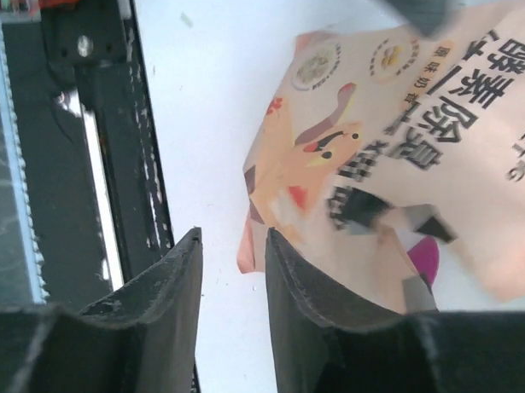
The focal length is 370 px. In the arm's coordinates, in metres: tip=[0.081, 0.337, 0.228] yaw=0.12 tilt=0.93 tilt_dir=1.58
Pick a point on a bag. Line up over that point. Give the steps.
Bag: pixel (428, 135)
Going straight down, the gripper lands at: (203, 217)
Error right in the image ≈ 0.116 m
Error up in the image ≈ 0.051 m
Image right, in the arm's axes = (cos(yaw), sin(yaw)) = (cos(0.12), sin(0.12)) = (0.993, 0.120)
Image up, in the arm's axes = (-sin(yaw), cos(yaw)) = (-0.120, 0.993)
Move = error right × image right + error up × image up = 0.116 × (0.993, 0.120) + 0.051 × (-0.120, 0.993) = (0.109, 0.065) m
New position = tip + move = (0.081, 0.337) + (0.109, 0.065) = (0.190, 0.402) m
Distance to move = √(0.109² + 0.065²) = 0.127 m
Lined up to begin with (within 0.02 m)? 0.127 ≥ 0.02, so no
